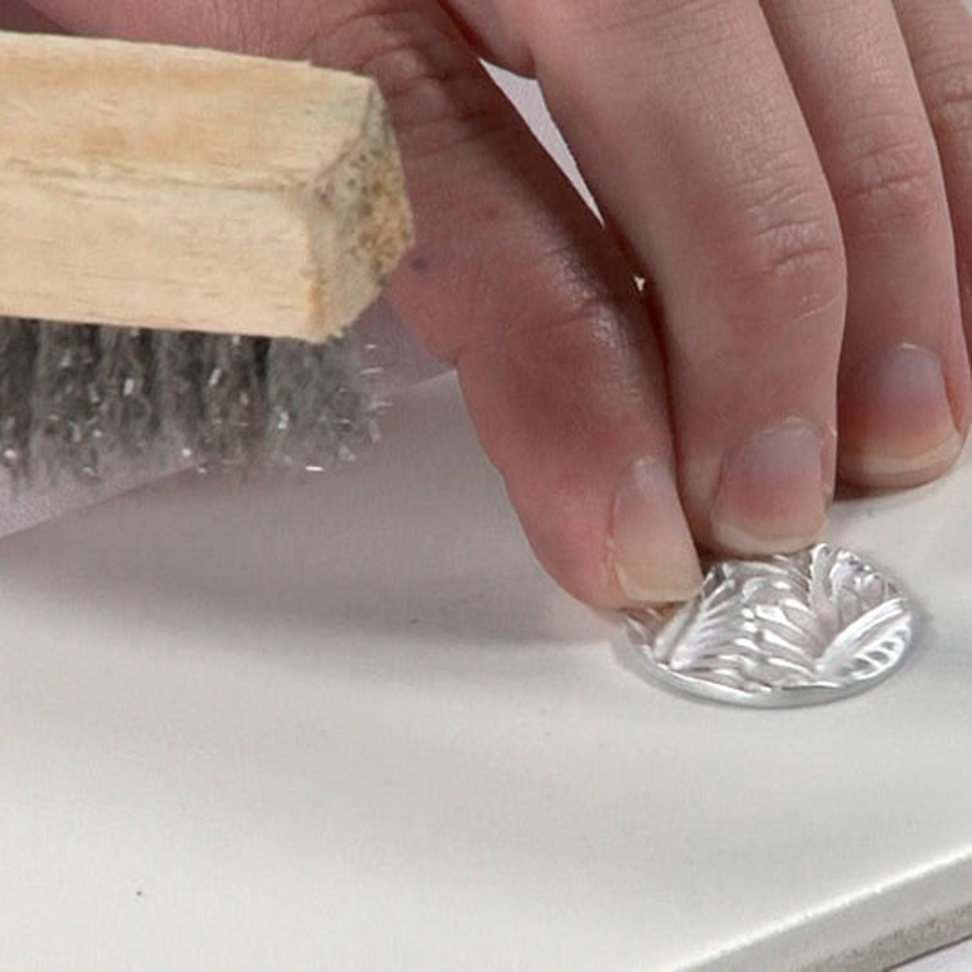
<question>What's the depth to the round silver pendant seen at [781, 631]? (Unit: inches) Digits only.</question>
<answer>9.4</answer>
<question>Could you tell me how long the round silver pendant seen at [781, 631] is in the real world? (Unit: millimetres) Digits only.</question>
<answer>23</answer>
